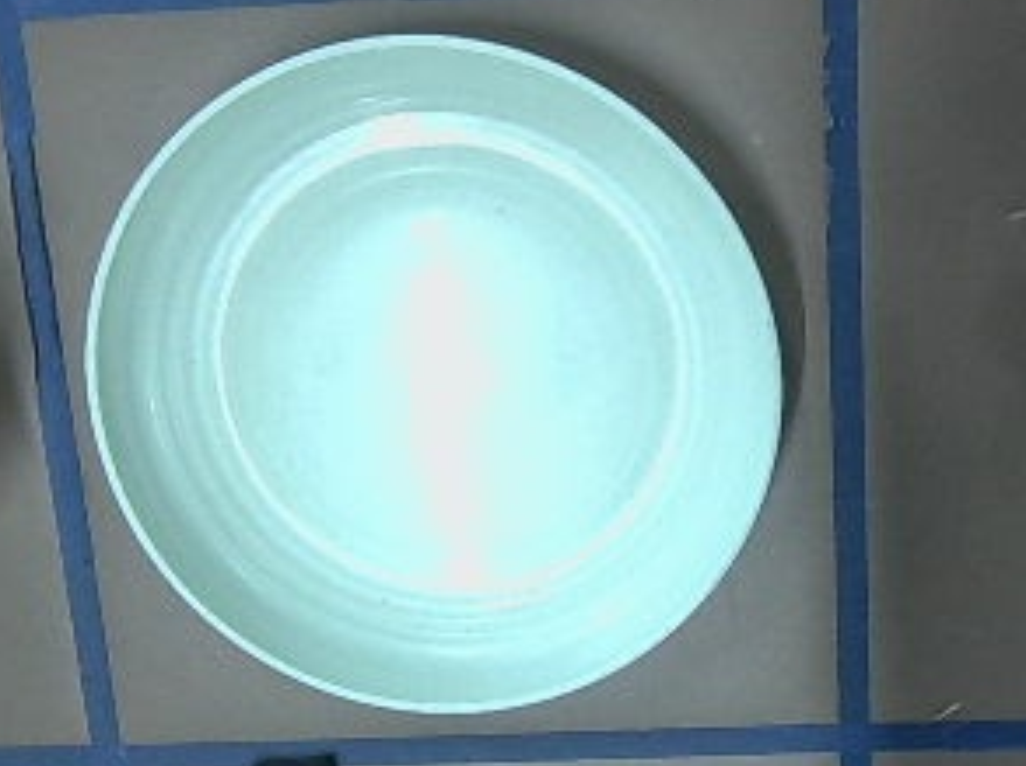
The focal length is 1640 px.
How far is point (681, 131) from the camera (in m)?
0.468
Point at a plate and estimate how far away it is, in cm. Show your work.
Pixel: (435, 365)
Opposite edges: (184, 126), (679, 621)
Size in the image = √((679 - 184)² + (621 - 126)²) = 700 px
Physical size ≈ 19.7 cm
Depth = focal length · physical size / size in the image = 1640 · 19.7 / 700 = 46.2 cm
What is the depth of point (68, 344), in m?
0.488
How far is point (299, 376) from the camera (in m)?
0.481
